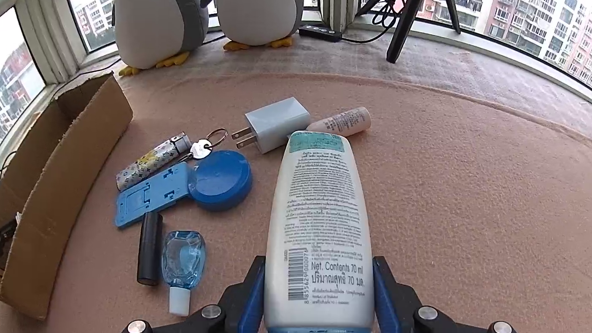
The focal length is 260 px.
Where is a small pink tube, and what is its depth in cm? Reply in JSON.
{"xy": [343, 122], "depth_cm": 20.3}
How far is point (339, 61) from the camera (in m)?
0.300
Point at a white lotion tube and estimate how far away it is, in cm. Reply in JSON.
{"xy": [320, 206], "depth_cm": 11.3}
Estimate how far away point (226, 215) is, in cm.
17.8
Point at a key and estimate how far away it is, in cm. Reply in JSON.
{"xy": [200, 149], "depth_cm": 21.2}
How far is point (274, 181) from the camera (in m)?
0.194
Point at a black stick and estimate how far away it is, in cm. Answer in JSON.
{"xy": [149, 248], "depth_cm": 14.8}
